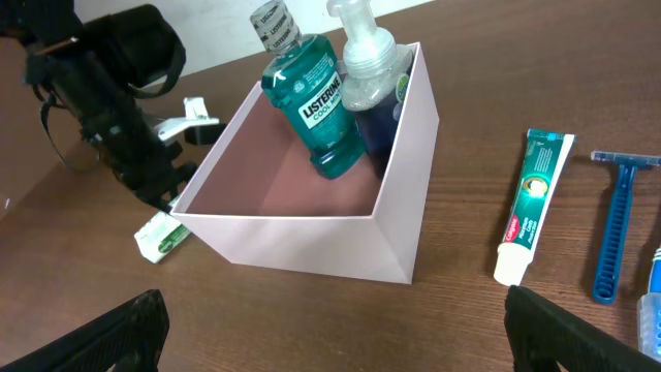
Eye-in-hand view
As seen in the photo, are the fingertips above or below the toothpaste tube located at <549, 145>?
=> below
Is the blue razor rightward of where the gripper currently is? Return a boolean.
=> true
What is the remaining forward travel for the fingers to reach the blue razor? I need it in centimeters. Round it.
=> 15 cm
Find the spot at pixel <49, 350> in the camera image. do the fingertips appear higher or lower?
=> higher
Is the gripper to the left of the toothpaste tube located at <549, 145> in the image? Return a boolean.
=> true
